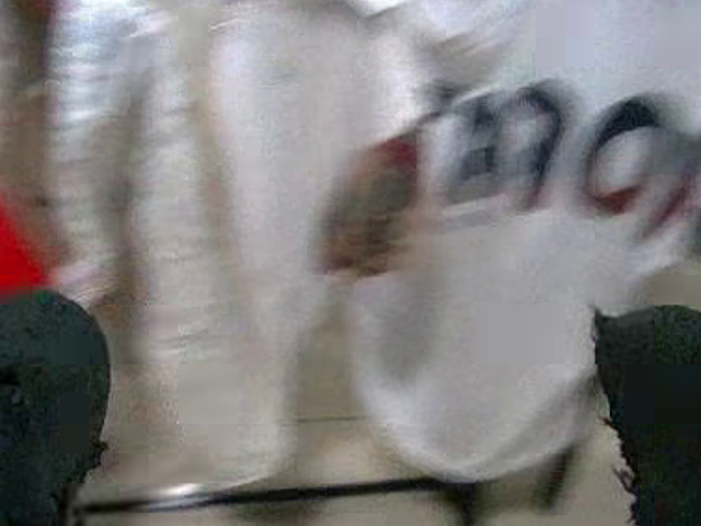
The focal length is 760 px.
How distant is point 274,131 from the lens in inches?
20.23

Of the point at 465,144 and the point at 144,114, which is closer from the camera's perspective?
the point at 144,114

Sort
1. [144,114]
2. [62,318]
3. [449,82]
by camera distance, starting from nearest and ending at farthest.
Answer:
[62,318] < [144,114] < [449,82]

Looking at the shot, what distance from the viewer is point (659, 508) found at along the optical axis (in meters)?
0.091

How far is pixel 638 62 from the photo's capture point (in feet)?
1.734

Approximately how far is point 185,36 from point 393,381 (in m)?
0.429

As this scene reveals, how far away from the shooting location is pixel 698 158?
21.25 inches

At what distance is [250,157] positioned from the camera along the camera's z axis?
52.4 cm

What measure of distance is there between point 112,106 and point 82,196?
65 millimetres

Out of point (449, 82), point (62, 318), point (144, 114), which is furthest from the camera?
point (449, 82)

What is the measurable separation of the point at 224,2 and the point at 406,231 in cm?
19.9

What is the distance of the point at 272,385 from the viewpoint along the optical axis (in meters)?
0.655

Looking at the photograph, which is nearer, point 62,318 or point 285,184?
point 62,318

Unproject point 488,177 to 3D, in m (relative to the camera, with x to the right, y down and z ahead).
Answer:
(0.111, -0.068, 0.617)

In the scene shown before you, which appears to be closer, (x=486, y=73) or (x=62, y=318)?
(x=62, y=318)

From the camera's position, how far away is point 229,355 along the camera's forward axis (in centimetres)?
58.6

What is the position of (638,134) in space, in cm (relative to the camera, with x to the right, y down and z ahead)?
(20.5, -9.1, 55.0)

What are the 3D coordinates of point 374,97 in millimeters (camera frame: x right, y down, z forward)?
(15, -101, 468)

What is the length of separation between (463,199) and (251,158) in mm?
197

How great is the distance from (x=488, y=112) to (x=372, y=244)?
0.150 meters

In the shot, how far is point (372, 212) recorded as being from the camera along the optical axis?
510 millimetres

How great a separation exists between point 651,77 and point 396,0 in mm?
199

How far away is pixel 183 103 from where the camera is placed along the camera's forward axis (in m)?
0.469
